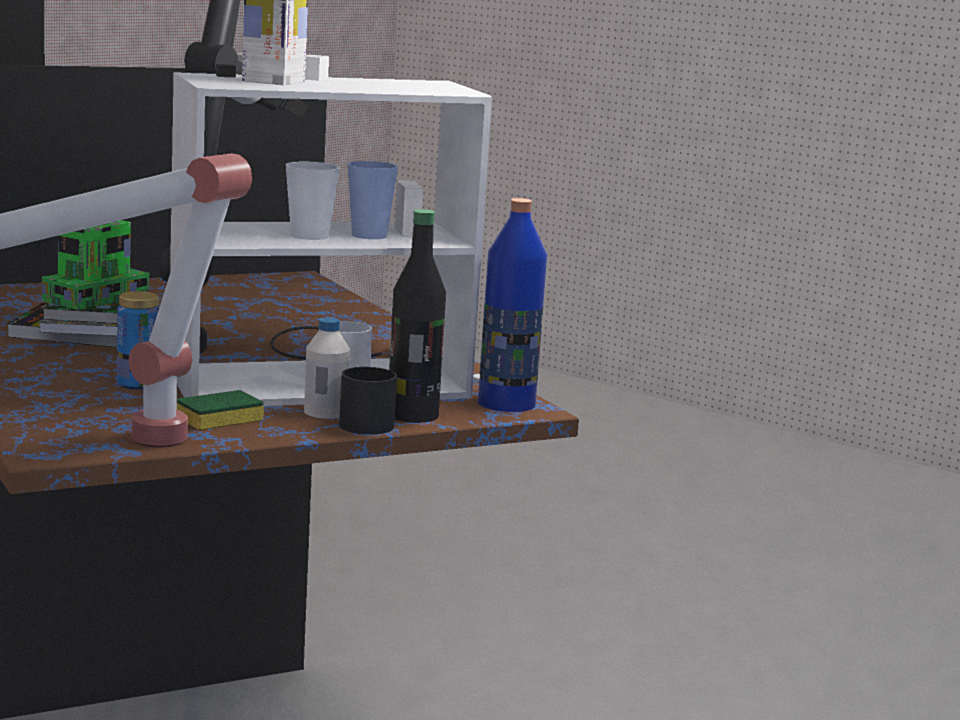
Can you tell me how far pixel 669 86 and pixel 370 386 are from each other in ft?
11.473

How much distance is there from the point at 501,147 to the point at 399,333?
3.745m

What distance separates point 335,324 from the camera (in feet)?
7.691

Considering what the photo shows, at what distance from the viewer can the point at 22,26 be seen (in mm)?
3532

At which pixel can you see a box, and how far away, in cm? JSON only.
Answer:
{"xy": [91, 291], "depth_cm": 265.4}

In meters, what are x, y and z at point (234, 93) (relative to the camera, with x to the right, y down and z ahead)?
(-0.337, -0.366, 2.264)

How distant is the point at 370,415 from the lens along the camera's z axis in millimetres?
2292

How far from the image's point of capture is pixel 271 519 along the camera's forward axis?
134.38 inches

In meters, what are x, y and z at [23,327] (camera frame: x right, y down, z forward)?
(-0.739, -0.053, 2.666)

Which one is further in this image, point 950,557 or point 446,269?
point 950,557

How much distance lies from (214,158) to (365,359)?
0.503 meters

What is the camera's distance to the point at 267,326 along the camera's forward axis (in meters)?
2.852

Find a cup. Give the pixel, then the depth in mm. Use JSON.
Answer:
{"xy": [371, 197], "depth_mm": 2430}

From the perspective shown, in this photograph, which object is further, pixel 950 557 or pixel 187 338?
pixel 950 557

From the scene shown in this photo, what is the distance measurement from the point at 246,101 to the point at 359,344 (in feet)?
1.622

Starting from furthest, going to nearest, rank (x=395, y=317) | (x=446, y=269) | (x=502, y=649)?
(x=502, y=649) → (x=446, y=269) → (x=395, y=317)

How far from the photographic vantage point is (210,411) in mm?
2271

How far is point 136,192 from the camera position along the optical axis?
6.782 ft

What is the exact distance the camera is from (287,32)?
7.664 feet
